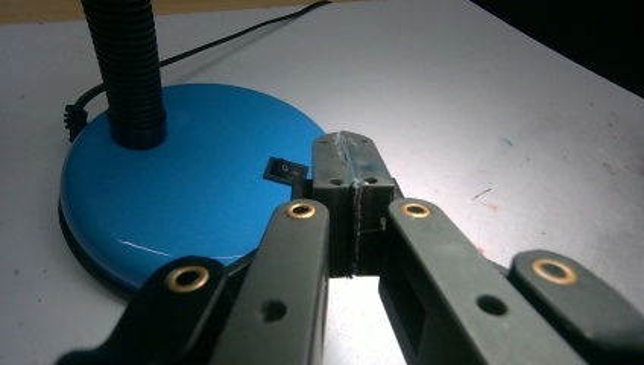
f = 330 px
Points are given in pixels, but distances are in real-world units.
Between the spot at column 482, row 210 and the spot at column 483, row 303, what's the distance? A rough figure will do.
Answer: about 19 centimeters
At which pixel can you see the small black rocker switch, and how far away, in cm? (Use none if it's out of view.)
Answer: column 284, row 169, 17 centimeters
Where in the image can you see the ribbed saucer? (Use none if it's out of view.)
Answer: none
